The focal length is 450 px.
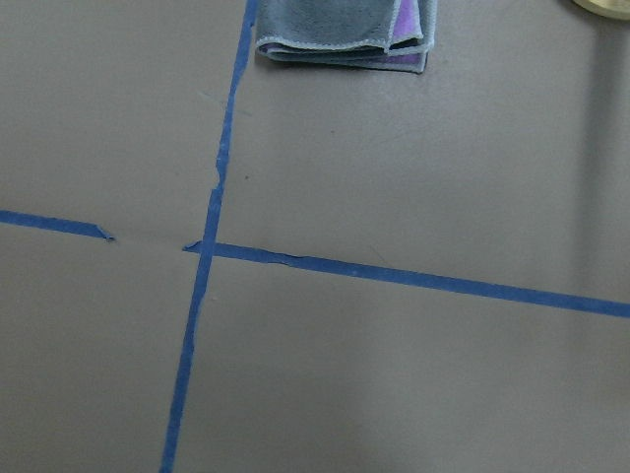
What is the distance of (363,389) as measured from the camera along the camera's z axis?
0.328m

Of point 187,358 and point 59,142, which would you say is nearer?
point 187,358

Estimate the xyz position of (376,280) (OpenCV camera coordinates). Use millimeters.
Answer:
(44, 33, 335)

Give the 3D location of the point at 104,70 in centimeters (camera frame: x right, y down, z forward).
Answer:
(-17.0, -13.3, 36.6)

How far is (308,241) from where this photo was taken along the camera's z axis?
0.341 m

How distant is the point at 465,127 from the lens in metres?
0.340

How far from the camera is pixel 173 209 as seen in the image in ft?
1.152

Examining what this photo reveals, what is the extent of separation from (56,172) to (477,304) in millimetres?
339

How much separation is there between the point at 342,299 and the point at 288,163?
0.110 meters

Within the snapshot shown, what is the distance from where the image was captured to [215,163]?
13.86 inches

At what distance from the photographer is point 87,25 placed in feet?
1.218

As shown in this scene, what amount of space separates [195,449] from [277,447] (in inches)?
2.38

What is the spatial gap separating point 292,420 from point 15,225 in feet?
0.869

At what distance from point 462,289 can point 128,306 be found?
25.0 centimetres

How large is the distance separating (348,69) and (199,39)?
0.400ft

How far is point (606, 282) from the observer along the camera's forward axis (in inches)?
12.69

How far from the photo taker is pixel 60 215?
358 millimetres

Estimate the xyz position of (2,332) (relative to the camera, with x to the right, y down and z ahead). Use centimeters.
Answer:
(-24.4, 7.6, 35.3)

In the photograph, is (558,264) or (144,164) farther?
(144,164)

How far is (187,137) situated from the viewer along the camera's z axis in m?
0.356
